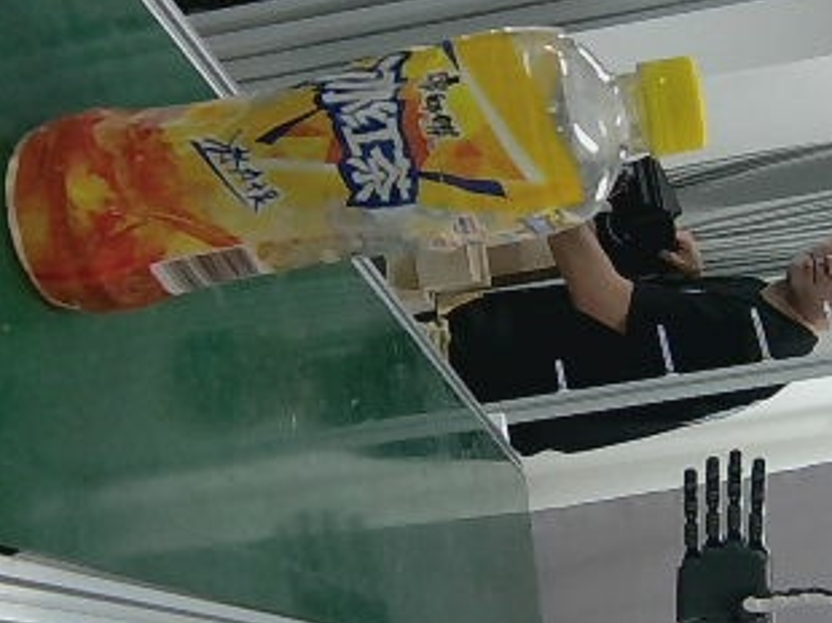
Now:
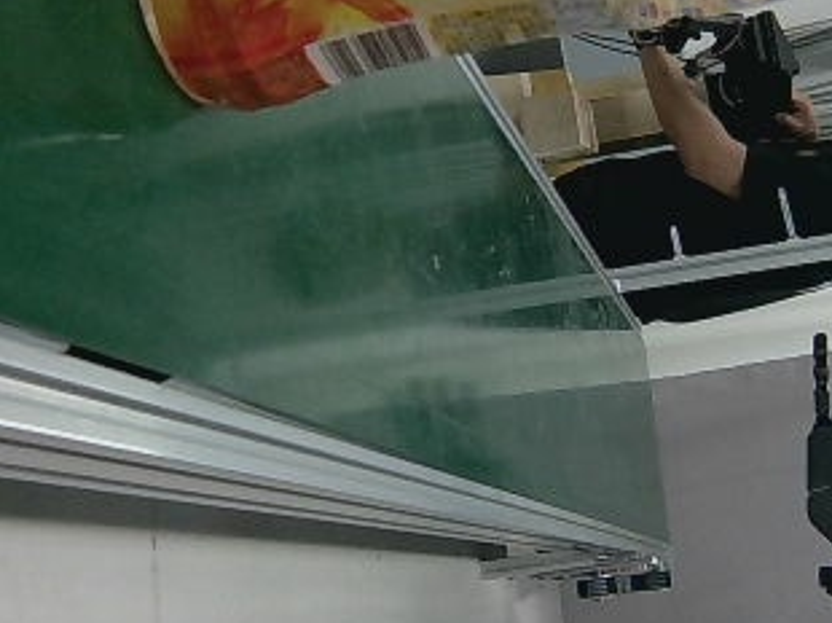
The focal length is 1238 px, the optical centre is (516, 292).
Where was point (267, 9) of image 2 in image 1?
[117, 236]
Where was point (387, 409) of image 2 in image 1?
[245, 563]
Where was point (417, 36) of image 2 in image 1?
[247, 257]
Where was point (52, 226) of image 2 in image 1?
out of view
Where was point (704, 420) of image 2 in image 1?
[586, 551]
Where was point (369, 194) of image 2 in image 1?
[225, 365]
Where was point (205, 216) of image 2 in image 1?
[60, 403]
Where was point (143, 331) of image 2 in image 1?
out of view
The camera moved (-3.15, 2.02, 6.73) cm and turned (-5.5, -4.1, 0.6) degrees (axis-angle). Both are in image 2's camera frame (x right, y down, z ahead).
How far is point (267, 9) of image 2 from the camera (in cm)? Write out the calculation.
Same point in image 1: (117, 236)
Lens distortion: small
Without the rotation = (117, 236) rotated by (5.5, 4.1, -0.6) degrees = (209, 122)
Parallax in y = 122 - 9 = 113 px
Pixels from centre = 122 - 292 = -170 px
Depth = (focal length · move down - pixels from centre · move ahead) / parallax = (1238 · 2.02 - (-170) · 6.73) / 113 = (2500.76 - (-1144.1)) / 113 = 3644.86 / 113 = 32.3 cm
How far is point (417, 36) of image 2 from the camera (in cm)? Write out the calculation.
Same point in image 1: (247, 257)
Lens distortion: small
Without the rotation = (247, 257) rotated by (5.5, 4.1, -0.6) degrees = (336, 141)
Parallax in y = 141 - 36 = 105 px
Pixels from centre = 141 - 292 = -151 px
Depth = (focal length · move down - pixels from centre · move ahead) / parallax = (1238 · 2.02 - (-151) · 6.73) / 105 = (2500.76 - (-1016.23)) / 105 = 3516.99 / 105 = 33.5 cm
